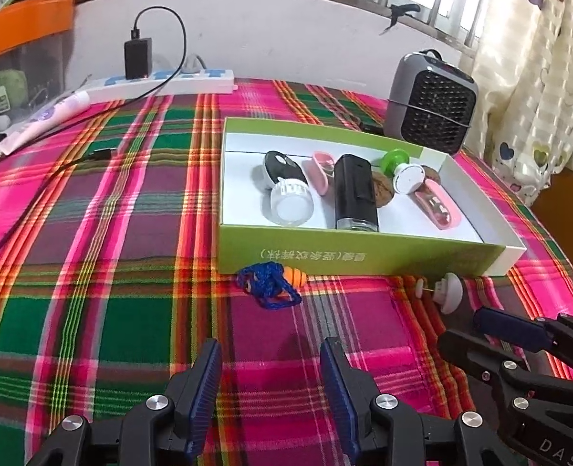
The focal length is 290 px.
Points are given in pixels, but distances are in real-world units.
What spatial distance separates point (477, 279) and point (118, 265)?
0.824ft

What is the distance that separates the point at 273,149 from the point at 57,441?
25.8cm

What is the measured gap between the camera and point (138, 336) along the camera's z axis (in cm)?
12.2

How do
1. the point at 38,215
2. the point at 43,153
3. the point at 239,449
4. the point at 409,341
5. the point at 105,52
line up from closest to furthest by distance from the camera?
1. the point at 239,449
2. the point at 409,341
3. the point at 38,215
4. the point at 43,153
5. the point at 105,52

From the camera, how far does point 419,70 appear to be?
27.8 centimetres

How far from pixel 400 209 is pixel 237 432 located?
21.0cm

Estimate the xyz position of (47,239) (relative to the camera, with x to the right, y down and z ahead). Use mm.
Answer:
(-162, -2, 153)

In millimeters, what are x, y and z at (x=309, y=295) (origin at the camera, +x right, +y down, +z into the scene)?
(13, 34, 158)

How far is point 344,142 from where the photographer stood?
26.7cm

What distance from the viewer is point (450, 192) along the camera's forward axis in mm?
284

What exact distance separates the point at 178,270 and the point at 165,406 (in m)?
0.096

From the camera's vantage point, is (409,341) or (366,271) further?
(366,271)

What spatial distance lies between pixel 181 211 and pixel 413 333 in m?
0.166

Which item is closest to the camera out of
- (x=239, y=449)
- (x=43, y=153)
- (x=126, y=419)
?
(x=126, y=419)

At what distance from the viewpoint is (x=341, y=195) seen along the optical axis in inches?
7.60

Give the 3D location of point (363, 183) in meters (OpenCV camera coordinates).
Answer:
(0.053, -0.035, 0.196)

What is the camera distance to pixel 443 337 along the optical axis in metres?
0.136

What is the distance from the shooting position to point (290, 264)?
157 millimetres

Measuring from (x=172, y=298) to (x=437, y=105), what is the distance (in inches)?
13.66

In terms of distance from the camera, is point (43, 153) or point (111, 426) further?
point (43, 153)

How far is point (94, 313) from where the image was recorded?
12.5 cm

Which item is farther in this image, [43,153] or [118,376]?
[43,153]

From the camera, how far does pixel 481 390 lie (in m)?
0.127
